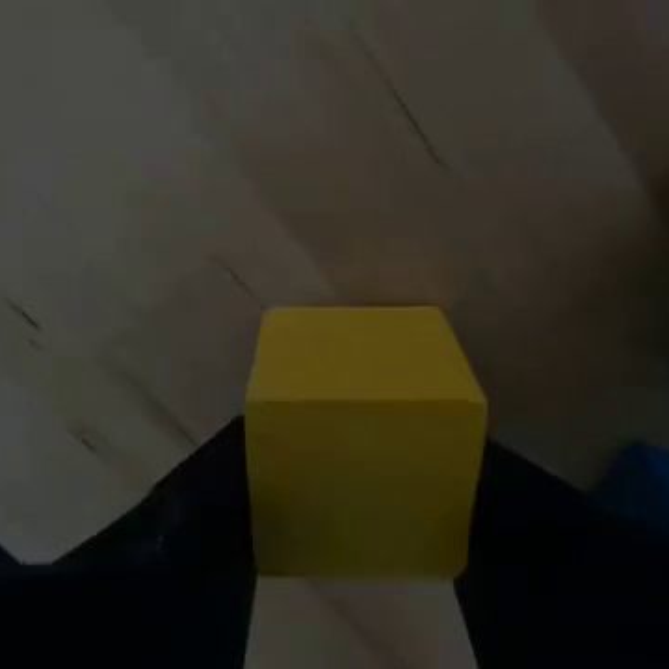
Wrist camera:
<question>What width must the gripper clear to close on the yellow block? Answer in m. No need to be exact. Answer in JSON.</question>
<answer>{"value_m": 0.03}</answer>
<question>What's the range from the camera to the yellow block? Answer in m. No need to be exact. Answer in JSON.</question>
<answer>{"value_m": 0.08}</answer>
